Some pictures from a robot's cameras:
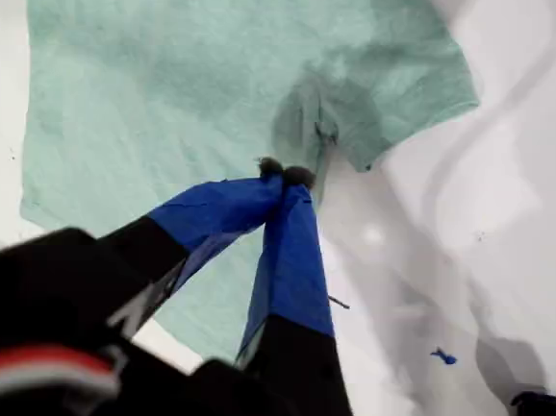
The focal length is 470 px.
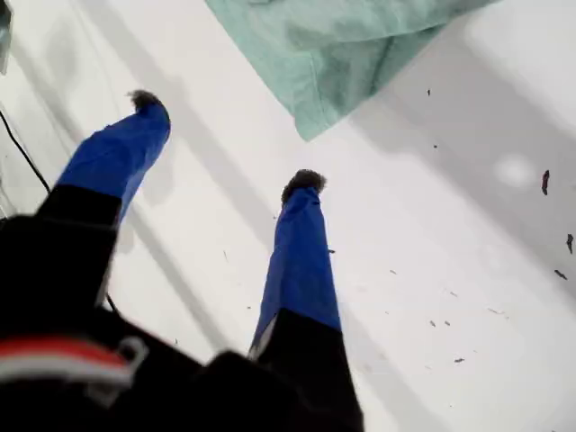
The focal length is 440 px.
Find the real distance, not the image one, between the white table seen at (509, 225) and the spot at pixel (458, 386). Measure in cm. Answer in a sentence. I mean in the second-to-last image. The white table seen at (509, 225) and the spot at pixel (458, 386) sit about 10.5 centimetres from each other.
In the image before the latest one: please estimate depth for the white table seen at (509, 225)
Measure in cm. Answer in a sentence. The white table seen at (509, 225) lies at roughly 24.7 centimetres from the camera.
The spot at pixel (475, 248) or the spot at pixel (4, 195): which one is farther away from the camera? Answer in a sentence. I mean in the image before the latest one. Comparing the spot at pixel (475, 248) with the spot at pixel (4, 195), the object at greater depth is the spot at pixel (4, 195).
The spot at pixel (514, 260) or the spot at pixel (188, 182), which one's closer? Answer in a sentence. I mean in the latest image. Checking the spot at pixel (188, 182) against the spot at pixel (514, 260), the one with less depth is the spot at pixel (514, 260).
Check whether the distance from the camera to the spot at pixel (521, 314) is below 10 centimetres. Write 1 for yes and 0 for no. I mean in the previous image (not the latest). 0
